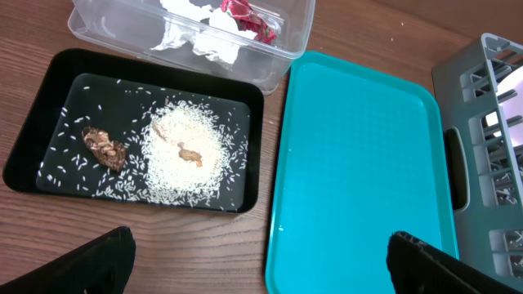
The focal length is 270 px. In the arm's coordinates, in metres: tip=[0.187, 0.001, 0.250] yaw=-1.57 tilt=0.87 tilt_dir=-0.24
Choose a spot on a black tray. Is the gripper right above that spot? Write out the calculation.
Black tray: at (82, 69)
Where the gripper would land: (203, 248)
Offset right in the image ≈ -0.181 m
Offset up in the image ≈ 0.221 m
Image right, in the arm's axes = (cos(yaw), sin(yaw)) = (cos(-1.57), sin(-1.57)) = (0.001, -1.000)
Image up, in the arm's axes = (-sin(yaw), cos(yaw)) = (1.000, 0.001)
Move = offset right × image right + offset up × image up = -0.181 × (0.001, -1.000) + 0.221 × (1.000, 0.001) = (0.221, 0.181) m
Target = tip + move = (0.187, 0.001) + (0.221, 0.181) = (0.408, 0.182) m
Length of the move = √(0.221² + 0.181²) = 0.286 m
Lined up (within 0.02 m)? 0.286 ≥ 0.02, so no
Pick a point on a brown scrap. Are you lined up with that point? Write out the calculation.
Brown scrap: at (108, 150)
Where the gripper would land: (203, 248)
Offset right in the image ≈ -0.123 m
Offset up in the image ≈ 0.106 m
Image right, in the arm's axes = (cos(yaw), sin(yaw)) = (cos(-1.57), sin(-1.57)) = (0.001, -1.000)
Image up, in the arm's axes = (-sin(yaw), cos(yaw)) = (1.000, 0.001)
Move = offset right × image right + offset up × image up = -0.123 × (0.001, -1.000) + 0.106 × (1.000, 0.001) = (0.106, 0.123) m
Target = tip + move = (0.187, 0.001) + (0.106, 0.123) = (0.293, 0.124) m
Length of the move = √(0.106² + 0.123²) = 0.162 m
Lined up (within 0.02 m)? 0.162 ≥ 0.02, so no
